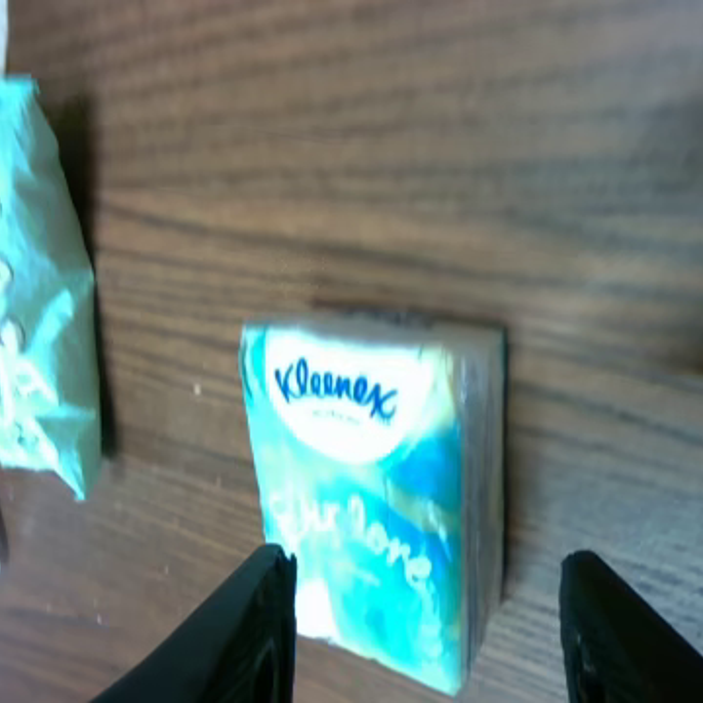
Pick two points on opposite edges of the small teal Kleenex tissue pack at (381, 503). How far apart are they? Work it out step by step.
Physical size ≈ 5.4 cm
Endpoints: (260, 503), (502, 503)
Apparent size = 502 − 260 = 242 px
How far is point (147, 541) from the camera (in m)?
0.212
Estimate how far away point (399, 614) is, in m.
0.129
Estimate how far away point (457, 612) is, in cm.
12.7
